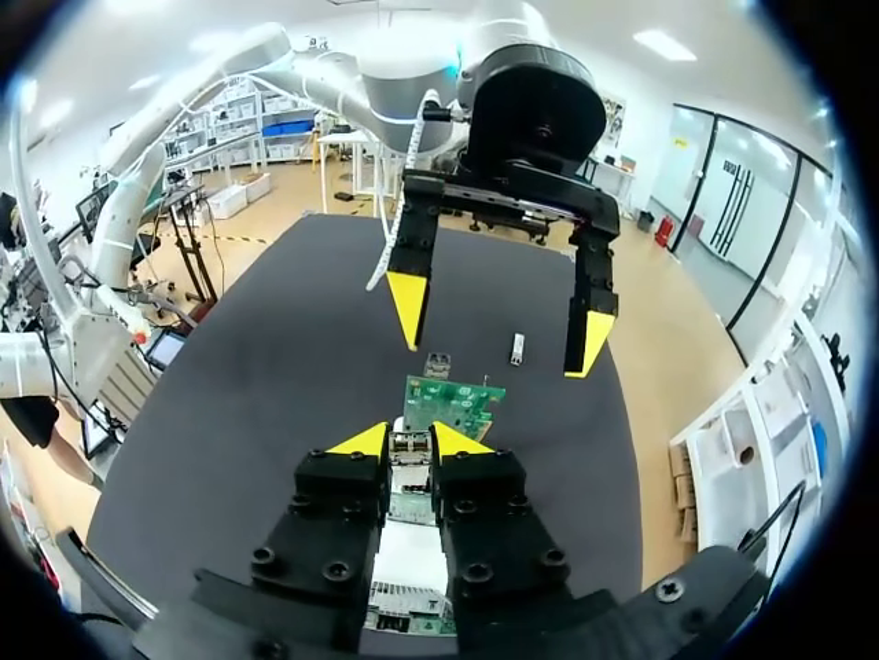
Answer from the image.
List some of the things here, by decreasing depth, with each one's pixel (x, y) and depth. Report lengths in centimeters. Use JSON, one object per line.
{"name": "white storage box", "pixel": [261, 186], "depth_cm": 271.8}
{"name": "white storage box", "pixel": [225, 204], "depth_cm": 228.9}
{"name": "green circuit board", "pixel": [462, 407], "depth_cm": 19.9}

